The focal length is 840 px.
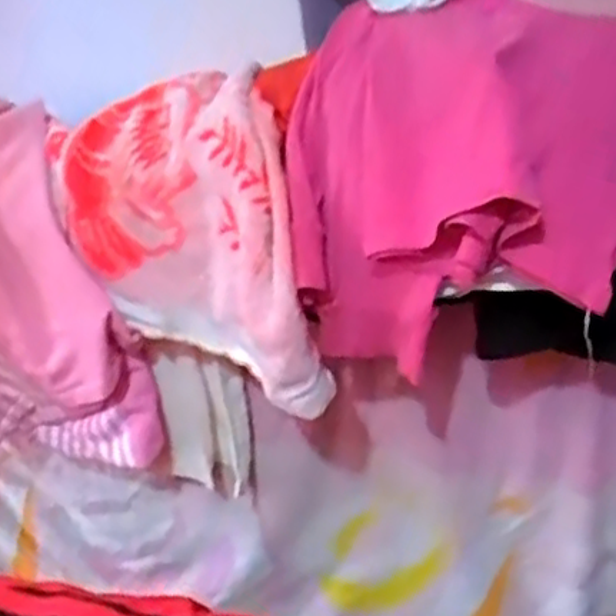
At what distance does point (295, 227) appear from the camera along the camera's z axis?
0.620 metres

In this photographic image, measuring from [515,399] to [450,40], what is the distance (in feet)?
1.136

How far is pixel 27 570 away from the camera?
3.697ft

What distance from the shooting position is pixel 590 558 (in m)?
0.876

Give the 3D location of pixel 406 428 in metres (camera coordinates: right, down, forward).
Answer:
(0.096, 0.117, 0.832)

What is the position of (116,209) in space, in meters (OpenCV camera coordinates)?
(-0.169, -0.087, 0.737)

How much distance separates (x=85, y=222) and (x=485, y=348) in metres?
0.361

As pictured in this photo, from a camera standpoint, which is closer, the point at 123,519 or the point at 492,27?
the point at 492,27

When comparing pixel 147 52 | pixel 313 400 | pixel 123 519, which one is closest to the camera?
pixel 313 400

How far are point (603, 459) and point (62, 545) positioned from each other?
68.2 centimetres

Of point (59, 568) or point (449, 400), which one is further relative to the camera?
point (59, 568)

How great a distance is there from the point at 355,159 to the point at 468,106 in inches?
3.85

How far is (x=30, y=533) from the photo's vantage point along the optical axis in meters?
1.097

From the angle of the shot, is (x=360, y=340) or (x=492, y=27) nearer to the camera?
(x=492, y=27)

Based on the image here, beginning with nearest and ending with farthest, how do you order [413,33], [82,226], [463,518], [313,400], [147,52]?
[413,33] < [313,400] < [82,226] < [463,518] < [147,52]

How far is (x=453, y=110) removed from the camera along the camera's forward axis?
1.738 ft

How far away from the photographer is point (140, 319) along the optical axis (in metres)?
0.756

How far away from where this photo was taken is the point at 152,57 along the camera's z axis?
45.61 inches

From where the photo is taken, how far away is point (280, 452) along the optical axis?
876 mm

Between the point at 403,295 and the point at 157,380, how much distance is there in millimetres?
333

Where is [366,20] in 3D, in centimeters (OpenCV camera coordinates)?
(4.3, -21.2, 61.6)

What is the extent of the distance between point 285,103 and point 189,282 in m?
0.192

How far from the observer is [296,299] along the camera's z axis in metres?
0.612
